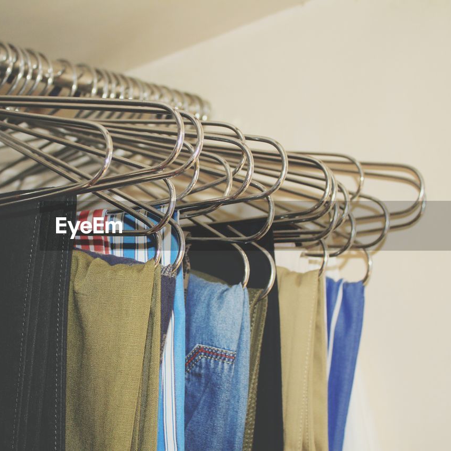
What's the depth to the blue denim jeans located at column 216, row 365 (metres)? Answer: 1.37
